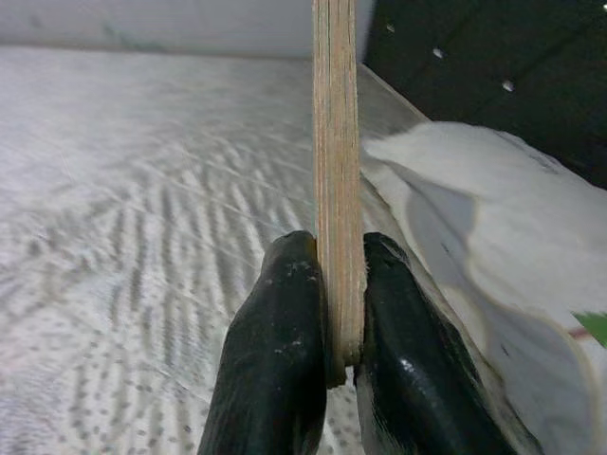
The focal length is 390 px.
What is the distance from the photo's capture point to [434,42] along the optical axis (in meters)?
1.034

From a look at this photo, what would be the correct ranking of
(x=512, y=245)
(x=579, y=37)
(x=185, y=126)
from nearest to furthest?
(x=512, y=245), (x=579, y=37), (x=185, y=126)

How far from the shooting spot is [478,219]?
1.675 ft

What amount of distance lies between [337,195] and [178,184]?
2.189 ft

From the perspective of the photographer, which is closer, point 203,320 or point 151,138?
point 203,320

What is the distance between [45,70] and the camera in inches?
39.23

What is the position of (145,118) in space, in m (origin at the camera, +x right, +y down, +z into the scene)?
(-0.363, -0.248, 0.874)

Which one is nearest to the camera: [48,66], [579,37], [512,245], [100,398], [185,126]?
[100,398]

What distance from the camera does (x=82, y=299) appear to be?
0.488 meters

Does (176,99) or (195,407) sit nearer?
(195,407)

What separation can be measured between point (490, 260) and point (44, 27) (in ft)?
4.328

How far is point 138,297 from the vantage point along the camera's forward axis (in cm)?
50.1

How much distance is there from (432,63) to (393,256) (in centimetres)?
112.3

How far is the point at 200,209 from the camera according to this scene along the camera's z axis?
2.143 ft

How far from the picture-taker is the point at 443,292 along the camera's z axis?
566mm

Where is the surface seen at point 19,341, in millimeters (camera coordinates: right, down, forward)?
(-322, 128, 435)

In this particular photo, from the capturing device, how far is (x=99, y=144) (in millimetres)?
766

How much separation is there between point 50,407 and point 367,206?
55.1 centimetres

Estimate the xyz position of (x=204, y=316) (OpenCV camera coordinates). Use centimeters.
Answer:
(-13.0, 11.2, 49.2)

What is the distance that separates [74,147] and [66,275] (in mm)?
348

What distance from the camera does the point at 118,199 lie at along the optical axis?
25.37 inches

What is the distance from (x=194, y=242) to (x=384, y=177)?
1.114ft

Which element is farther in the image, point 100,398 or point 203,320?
point 203,320
